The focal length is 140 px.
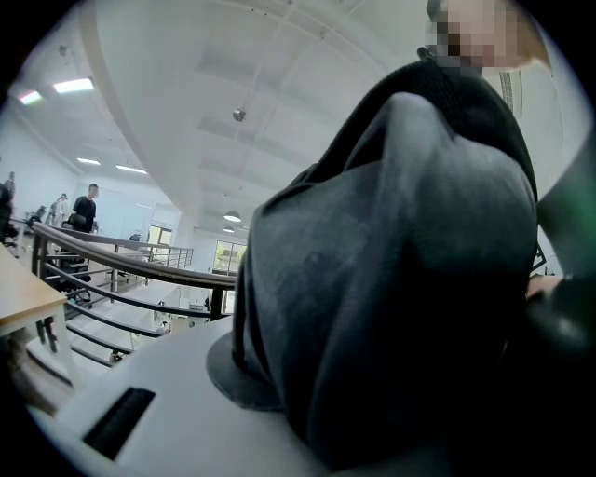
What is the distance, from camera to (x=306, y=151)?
297.6 centimetres

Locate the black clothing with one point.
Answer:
(392, 279)

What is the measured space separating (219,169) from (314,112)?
314.2 centimetres

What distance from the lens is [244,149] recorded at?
117.76 inches

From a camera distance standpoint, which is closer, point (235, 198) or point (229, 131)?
point (229, 131)

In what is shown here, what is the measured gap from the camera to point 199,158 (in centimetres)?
313.1

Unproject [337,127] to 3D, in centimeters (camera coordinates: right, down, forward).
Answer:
(72.3, -206.6, 218.2)

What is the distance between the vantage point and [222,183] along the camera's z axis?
4.287m

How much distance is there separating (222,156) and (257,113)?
1733 mm

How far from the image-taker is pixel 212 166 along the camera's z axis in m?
3.502

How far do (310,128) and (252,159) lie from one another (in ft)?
5.863

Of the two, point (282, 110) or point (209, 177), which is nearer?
point (282, 110)

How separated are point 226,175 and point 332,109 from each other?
355.5 cm

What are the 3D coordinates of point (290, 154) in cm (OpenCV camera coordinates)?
(-21.2, -202.7, 311.7)

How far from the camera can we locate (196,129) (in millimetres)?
2209

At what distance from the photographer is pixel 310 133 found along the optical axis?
8.038ft

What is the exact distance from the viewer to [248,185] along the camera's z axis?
4520mm

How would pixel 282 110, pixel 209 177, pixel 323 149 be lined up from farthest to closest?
1. pixel 209 177
2. pixel 323 149
3. pixel 282 110
